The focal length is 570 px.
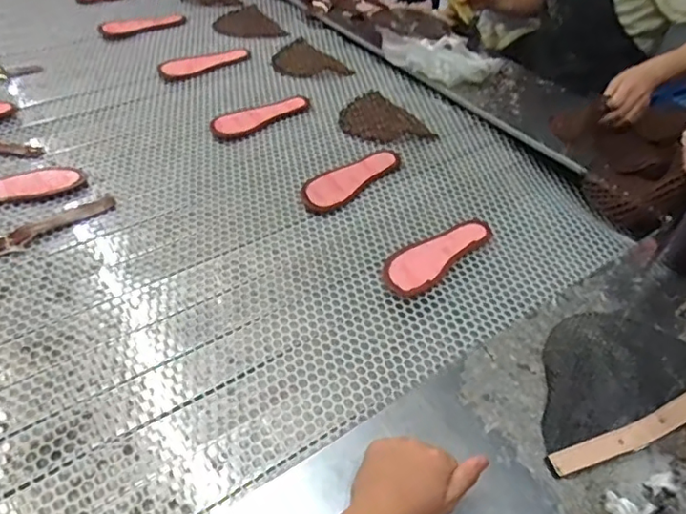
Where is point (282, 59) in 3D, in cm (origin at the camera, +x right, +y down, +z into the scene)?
(-14.7, -48.5, 138.6)

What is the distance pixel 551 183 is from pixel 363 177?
36.6cm

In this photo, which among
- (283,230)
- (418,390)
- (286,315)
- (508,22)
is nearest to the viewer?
(418,390)

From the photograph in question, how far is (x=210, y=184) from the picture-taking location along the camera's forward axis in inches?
38.94

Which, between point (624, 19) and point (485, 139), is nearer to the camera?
point (485, 139)

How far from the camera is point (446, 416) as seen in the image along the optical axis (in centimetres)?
65.0

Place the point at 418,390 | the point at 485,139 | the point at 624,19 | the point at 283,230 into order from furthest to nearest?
the point at 624,19
the point at 485,139
the point at 283,230
the point at 418,390

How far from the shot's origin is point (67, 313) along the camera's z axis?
75.5cm

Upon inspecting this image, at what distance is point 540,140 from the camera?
44.75 inches

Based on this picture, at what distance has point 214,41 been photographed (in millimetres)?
1419

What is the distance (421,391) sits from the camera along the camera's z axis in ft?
2.17

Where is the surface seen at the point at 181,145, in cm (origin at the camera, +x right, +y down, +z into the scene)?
(-30.5, -21.1, 106.8)

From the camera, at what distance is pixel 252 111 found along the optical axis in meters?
1.16

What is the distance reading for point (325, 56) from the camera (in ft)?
4.62

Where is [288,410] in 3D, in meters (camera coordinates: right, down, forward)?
(-0.064, 0.182, 0.670)

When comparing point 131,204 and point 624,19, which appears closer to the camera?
point 131,204

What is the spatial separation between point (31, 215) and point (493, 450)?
758mm

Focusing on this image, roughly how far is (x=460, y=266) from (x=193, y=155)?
20.86 inches

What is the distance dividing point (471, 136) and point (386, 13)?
0.40 m

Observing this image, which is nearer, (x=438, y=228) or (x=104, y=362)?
(x=104, y=362)

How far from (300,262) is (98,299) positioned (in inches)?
11.29

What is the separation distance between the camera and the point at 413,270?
33.59 inches
